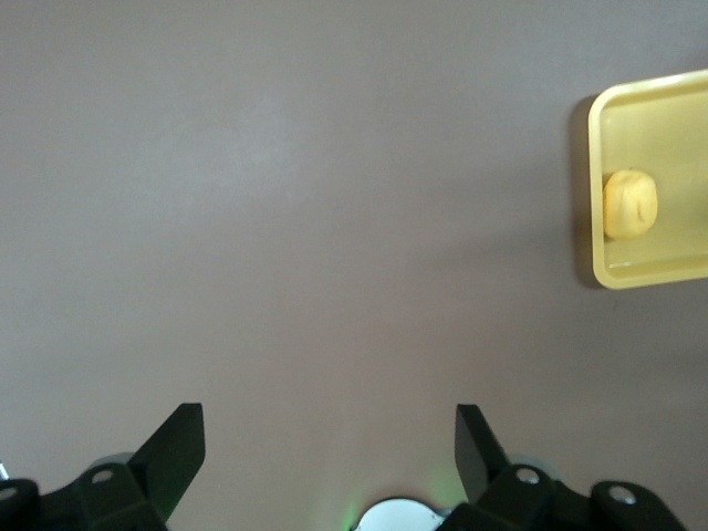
Based on the photo, the length of the potato located at (631, 205) is estimated at 87 mm.
